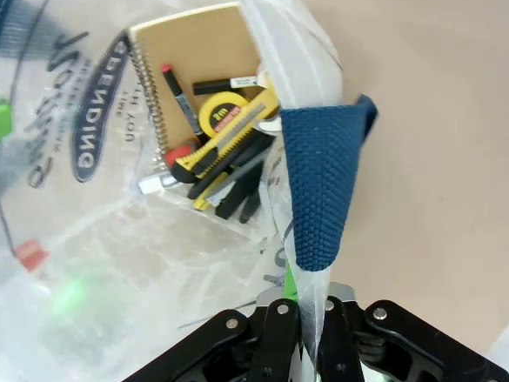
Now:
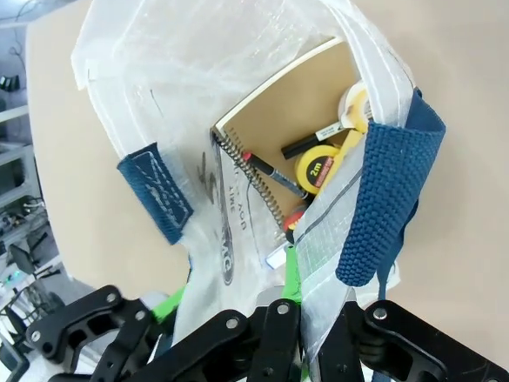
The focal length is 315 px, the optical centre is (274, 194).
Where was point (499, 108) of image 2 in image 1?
[427, 73]
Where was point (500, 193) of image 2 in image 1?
[417, 156]
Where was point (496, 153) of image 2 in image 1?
[417, 115]
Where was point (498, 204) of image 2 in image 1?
[414, 166]
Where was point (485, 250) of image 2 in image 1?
[395, 212]
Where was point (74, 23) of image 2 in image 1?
out of view
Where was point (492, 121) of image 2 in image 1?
[417, 83]
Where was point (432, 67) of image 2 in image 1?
[367, 21]
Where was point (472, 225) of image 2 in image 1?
[384, 184]
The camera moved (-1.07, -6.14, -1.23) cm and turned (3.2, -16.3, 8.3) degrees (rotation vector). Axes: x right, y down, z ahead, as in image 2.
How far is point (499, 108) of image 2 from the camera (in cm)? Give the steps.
In image 1: (427, 73)
Lens distortion: too large to triangulate
Depth by eye ≈ 28.9 cm
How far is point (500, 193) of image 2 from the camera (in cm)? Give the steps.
In image 1: (417, 156)
Lens distortion: too large to triangulate
Depth by eye ≈ 32.4 cm
